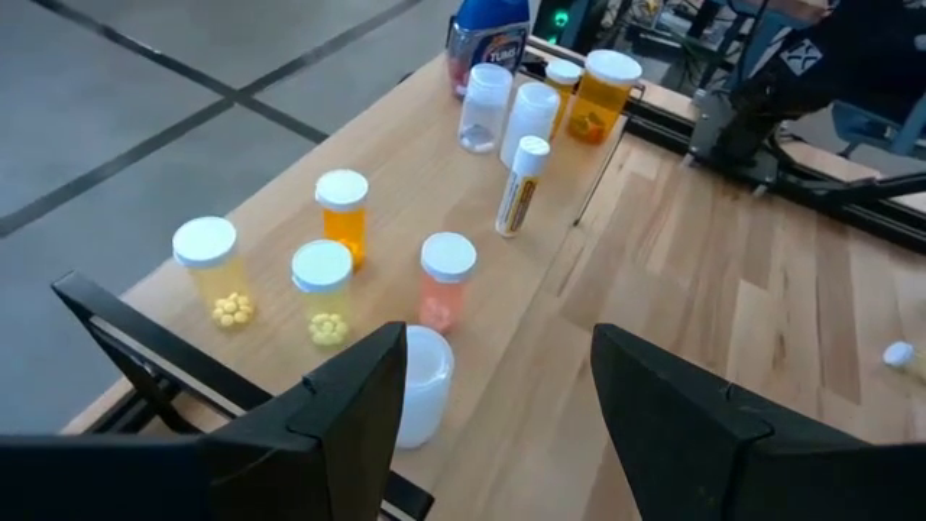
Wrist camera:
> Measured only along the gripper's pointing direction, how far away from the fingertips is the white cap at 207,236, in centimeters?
10cm.
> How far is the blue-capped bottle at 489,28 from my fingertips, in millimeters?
340mm.
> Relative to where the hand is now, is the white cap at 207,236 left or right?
Left.
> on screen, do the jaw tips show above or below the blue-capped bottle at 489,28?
Below.
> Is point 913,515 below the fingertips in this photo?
Yes.
